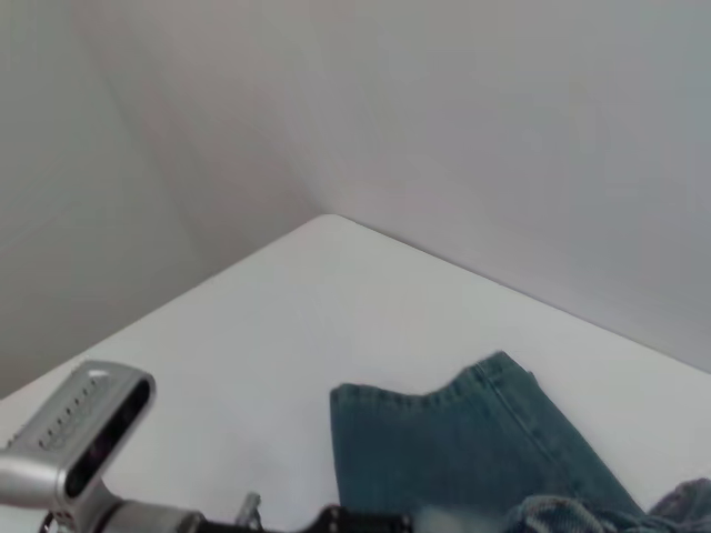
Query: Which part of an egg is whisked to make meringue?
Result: The egg white
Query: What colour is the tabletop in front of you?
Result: White
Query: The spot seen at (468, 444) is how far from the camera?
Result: About 0.526 metres
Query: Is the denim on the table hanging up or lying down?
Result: Lying down
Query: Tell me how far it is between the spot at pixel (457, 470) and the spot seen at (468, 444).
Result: About 0.025 metres
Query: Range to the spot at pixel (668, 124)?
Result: About 0.413 metres
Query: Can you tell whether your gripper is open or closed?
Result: No, its jaws aren't clearly visible
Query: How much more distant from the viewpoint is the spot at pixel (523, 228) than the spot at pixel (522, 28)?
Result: About 0.142 metres
